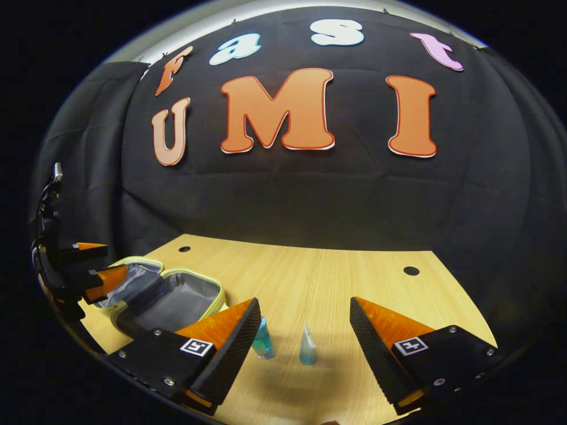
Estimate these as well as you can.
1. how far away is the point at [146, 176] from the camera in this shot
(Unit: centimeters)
69.7cm from the camera.
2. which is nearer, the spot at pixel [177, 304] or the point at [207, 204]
The spot at pixel [177, 304], I think.
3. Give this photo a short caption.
Robot gripper above a wooden table
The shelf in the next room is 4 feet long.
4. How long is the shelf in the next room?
The shelf in the next room is 4 feet long.
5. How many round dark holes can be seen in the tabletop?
There are two round dark holes in the tabletop.
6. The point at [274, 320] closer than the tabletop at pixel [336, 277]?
Yes.
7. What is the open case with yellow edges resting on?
On the wooden table
